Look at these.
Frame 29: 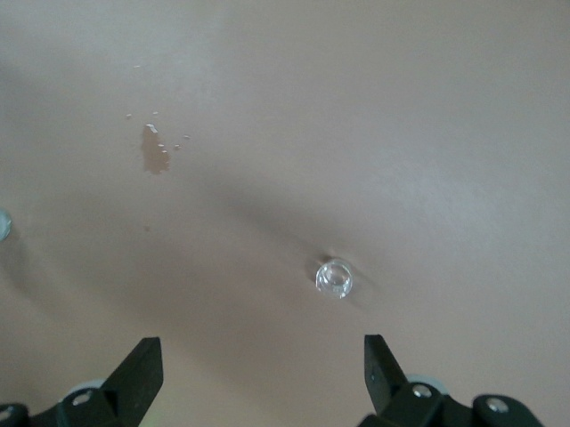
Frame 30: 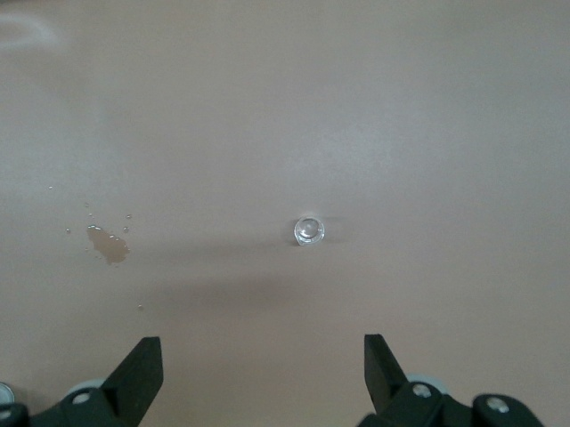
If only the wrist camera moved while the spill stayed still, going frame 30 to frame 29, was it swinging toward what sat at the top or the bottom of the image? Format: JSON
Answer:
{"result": "the bottom"}
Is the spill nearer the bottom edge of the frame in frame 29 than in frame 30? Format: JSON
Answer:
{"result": "no"}
